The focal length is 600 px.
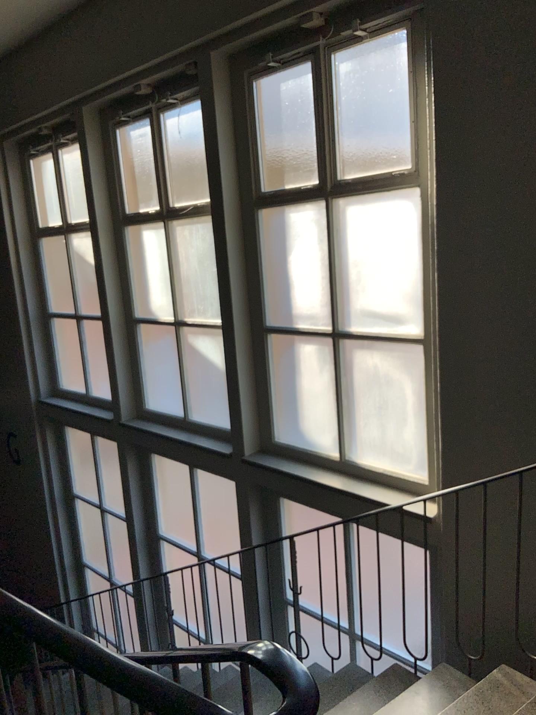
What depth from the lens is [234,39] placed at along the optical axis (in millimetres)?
3668

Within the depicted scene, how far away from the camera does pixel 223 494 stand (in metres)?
4.73

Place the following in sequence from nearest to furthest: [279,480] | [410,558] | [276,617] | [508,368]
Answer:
[508,368], [410,558], [279,480], [276,617]

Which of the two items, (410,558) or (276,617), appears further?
(276,617)

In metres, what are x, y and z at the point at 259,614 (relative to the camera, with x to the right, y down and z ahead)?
(-0.07, 1.93, 4.46)

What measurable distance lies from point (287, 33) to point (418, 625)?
356 cm

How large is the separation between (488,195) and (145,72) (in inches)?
110

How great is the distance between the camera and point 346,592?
3379mm

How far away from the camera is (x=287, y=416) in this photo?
4.25m

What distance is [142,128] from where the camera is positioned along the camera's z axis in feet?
15.5

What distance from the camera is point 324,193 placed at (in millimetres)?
3510

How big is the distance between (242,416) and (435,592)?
1.71 metres

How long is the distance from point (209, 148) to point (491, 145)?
2057 mm

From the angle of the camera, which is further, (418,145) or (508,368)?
(418,145)

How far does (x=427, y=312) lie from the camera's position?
2.95 m

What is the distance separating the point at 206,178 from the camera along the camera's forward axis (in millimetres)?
4121

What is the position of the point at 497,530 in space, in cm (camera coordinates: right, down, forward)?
(110, 84, 288)

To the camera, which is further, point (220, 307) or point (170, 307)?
point (170, 307)

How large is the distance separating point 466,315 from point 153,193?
288cm

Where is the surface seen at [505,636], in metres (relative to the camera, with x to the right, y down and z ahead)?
(1.15, 1.37, 2.91)

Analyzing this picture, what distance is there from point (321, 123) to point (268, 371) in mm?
1702

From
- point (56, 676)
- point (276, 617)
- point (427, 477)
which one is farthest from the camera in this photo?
point (276, 617)

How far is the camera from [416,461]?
354 centimetres
